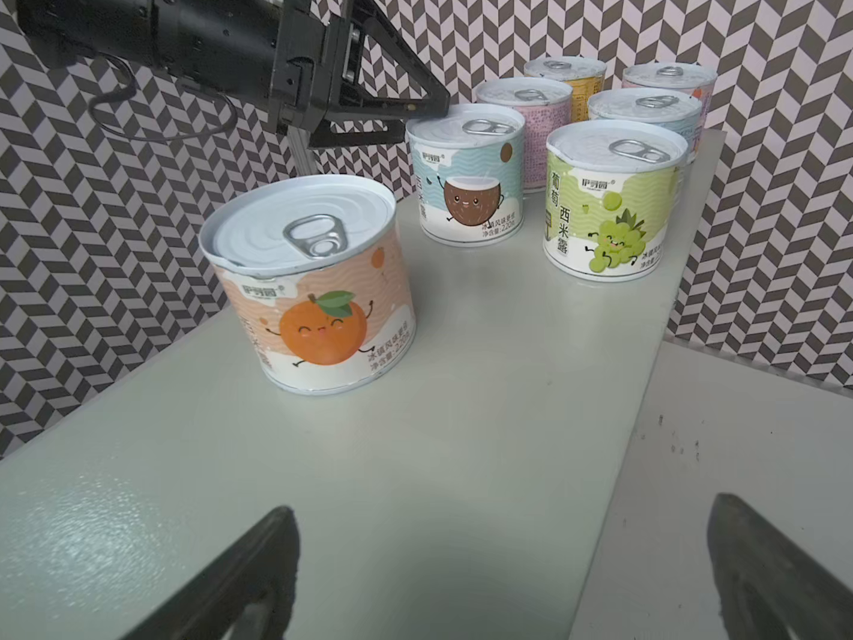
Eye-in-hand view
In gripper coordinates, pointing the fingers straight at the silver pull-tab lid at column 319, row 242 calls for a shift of 6 cm to the left and 3 cm up.
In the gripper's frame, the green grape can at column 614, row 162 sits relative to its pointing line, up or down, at 5 cm up.
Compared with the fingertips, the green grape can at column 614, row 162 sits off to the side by 7 cm to the right.
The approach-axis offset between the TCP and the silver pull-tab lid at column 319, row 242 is 9 cm.
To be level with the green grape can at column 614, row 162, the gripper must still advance 14 cm.
